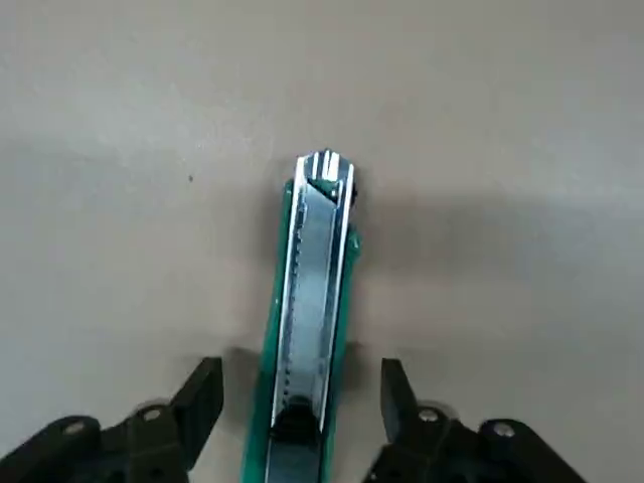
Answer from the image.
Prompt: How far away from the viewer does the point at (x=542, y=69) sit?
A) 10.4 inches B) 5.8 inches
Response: B

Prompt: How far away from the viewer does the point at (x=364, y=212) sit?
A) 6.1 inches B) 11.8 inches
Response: A

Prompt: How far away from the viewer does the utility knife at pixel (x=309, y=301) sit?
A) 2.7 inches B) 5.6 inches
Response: B

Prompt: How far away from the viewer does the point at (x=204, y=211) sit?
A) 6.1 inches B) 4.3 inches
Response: A

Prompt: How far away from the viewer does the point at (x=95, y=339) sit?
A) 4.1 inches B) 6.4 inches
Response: B

